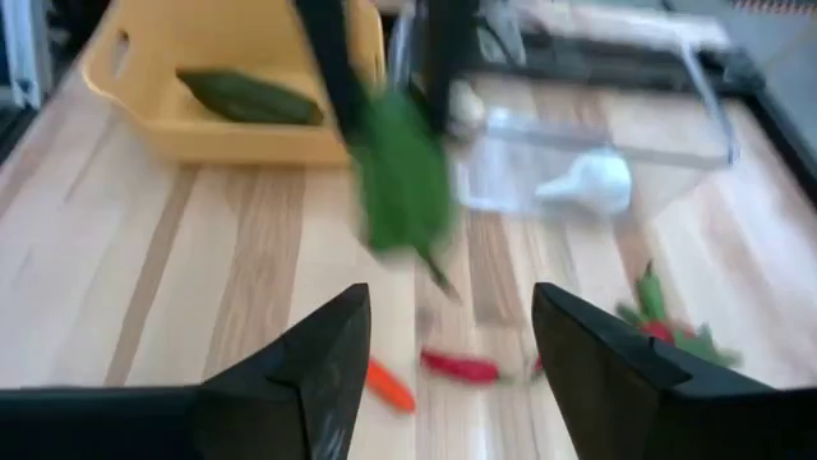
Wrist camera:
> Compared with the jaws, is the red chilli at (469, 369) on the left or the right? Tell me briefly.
My answer: right.
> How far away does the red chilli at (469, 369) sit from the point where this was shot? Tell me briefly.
Looks like 269 millimetres.
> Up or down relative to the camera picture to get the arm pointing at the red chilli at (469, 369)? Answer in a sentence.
Move down in the image.
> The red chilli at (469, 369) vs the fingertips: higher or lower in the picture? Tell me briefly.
The red chilli at (469, 369) is lower in the picture.
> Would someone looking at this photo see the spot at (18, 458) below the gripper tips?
Yes.
